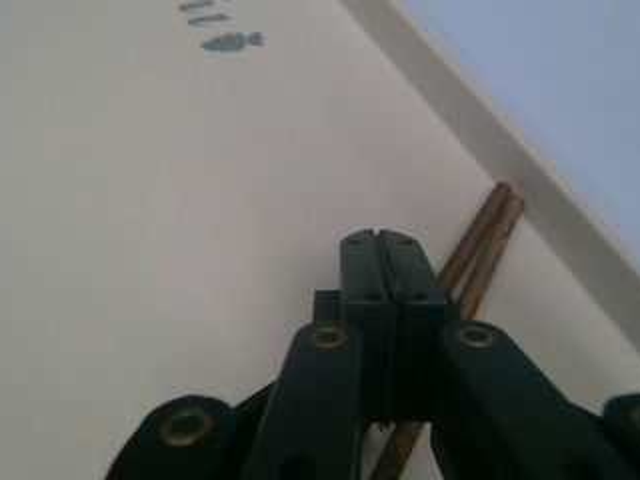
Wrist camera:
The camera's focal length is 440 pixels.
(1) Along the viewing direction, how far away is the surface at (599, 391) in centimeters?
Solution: 10.1 centimeters
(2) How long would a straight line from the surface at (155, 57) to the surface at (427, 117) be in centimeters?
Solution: 9.2 centimeters
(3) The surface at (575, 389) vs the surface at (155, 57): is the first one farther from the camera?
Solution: no
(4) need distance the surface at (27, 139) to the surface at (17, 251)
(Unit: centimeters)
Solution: 3.7 centimeters
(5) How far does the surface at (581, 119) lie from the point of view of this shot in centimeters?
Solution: 13.3 centimeters
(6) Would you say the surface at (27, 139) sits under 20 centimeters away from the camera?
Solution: yes
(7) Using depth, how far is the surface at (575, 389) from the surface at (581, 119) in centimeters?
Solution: 8.4 centimeters
